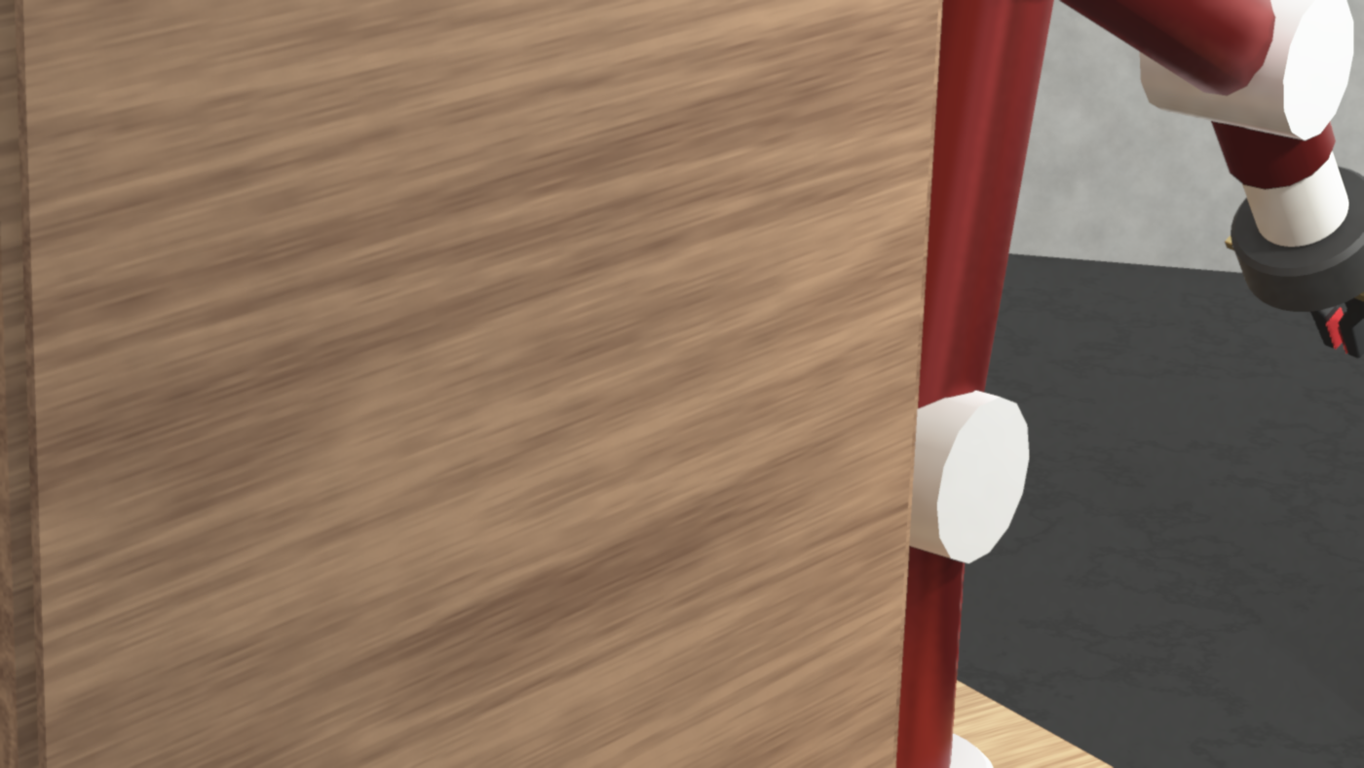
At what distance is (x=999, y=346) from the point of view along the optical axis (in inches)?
166.56

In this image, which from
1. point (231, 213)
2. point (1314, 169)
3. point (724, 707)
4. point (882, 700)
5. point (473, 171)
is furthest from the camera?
point (1314, 169)

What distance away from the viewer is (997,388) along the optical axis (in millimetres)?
4082

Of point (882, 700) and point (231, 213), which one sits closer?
point (231, 213)

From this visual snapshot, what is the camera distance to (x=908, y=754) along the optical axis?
150.7 cm

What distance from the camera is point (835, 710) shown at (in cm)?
132.8

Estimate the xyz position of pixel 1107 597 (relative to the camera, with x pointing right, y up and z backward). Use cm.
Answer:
(43.6, -21.9, -348.2)

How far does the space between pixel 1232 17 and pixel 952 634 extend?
332 mm

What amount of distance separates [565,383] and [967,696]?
0.597 m

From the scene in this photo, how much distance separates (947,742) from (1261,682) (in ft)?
6.015

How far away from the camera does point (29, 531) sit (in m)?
0.971

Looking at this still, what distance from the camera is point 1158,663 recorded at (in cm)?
333.1

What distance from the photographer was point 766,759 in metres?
1.297

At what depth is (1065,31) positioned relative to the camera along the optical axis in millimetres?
4493

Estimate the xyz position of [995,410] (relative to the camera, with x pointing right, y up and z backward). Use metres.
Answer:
(0.135, -0.012, -1.461)

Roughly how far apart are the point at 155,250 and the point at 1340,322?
97.6 centimetres

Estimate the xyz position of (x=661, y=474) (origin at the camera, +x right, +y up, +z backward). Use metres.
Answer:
(-0.007, -0.032, -1.200)

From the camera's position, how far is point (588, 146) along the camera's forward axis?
3.688 feet

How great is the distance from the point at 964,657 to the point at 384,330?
2.310m

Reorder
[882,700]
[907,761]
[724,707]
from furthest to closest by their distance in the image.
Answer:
[907,761]
[882,700]
[724,707]

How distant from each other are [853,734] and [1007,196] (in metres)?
0.254

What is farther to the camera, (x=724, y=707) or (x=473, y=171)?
(x=724, y=707)

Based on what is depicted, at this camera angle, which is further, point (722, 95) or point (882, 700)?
point (882, 700)
